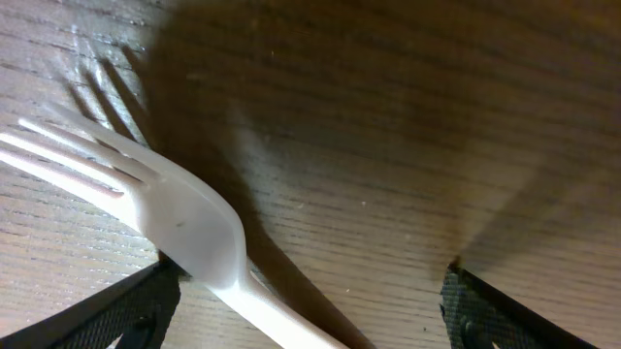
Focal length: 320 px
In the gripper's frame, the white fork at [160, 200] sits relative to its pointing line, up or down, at 33 mm up.
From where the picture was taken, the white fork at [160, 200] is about 76 mm away.
